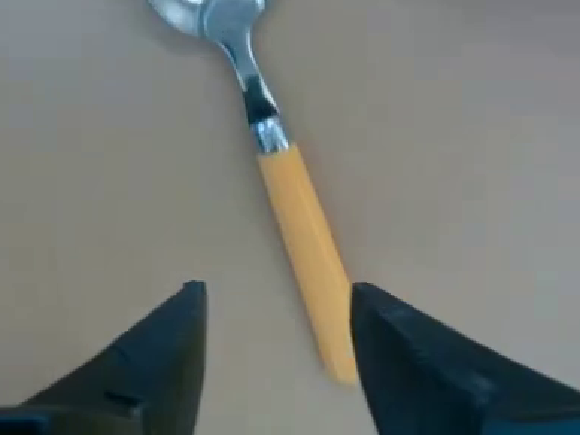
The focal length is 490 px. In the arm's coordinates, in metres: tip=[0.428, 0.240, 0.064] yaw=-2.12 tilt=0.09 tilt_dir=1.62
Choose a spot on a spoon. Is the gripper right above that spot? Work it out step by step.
Spoon: pixel (270, 155)
Going straight down, the gripper lands at: (288, 207)
Offset right in the picture ≈ -0.007 m
Offset up in the picture ≈ 0.018 m
Picture right, in the arm's axes = (cos(yaw), sin(yaw)) = (cos(-2.12), sin(-2.12)) = (-0.522, -0.853)
Picture up, in the arm's axes = (-sin(yaw), cos(yaw)) = (0.853, -0.522)
Move = offset right × picture right + offset up × picture up = -0.007 × (-0.522, -0.853) + 0.018 × (0.853, -0.522) = (0.019, -0.003) m
New position = tip + move = (0.428, 0.240) + (0.019, -0.003) = (0.447, 0.237) m
Distance to move = √(0.019² + (-0.003)²) = 0.019 m
Lined up (within 0.02 m)? 0.019 < 0.02, so yes
